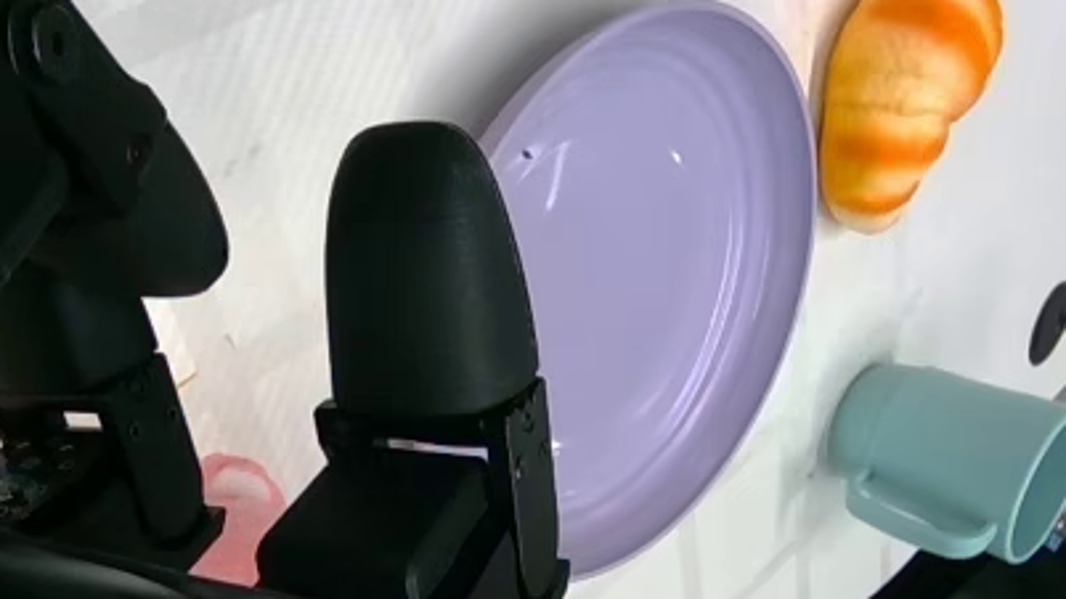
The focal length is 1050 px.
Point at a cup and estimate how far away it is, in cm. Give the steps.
Location: (958, 467)
Edges: (928, 549), (973, 383)
Apparent span = √((973 - 928)² + (549 - 383)²) = 172 px
Real span ≈ 8.3 cm
Distance = focal length × real span / apparent span = 1050 × 8.3 / 172 = 50.7 cm
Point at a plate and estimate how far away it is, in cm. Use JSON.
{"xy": [653, 160], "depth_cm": 35.3}
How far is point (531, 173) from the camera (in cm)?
31.9
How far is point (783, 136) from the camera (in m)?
0.371
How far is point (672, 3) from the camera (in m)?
0.303
